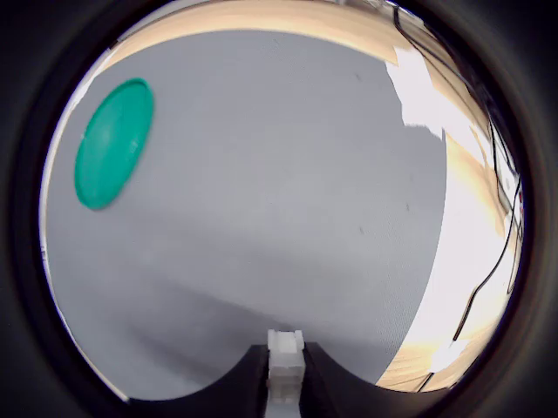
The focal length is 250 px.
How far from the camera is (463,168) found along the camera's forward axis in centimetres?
10.0

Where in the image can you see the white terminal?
[285, 352]

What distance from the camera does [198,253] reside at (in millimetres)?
99

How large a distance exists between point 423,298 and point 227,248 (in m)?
0.100

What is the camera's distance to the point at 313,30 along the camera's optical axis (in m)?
0.102

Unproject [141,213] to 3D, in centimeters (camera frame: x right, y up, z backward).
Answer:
(-6.7, 0.1, -9.9)

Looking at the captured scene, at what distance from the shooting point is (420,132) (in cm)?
10.0

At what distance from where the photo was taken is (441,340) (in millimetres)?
96

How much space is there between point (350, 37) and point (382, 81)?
0.043m

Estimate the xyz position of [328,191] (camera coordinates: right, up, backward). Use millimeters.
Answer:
(19, 10, -99)

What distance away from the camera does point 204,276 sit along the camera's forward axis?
0.099 m

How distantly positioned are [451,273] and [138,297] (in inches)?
6.74

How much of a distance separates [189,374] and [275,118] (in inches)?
5.63

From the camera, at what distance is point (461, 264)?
0.321ft

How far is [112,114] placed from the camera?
99 mm
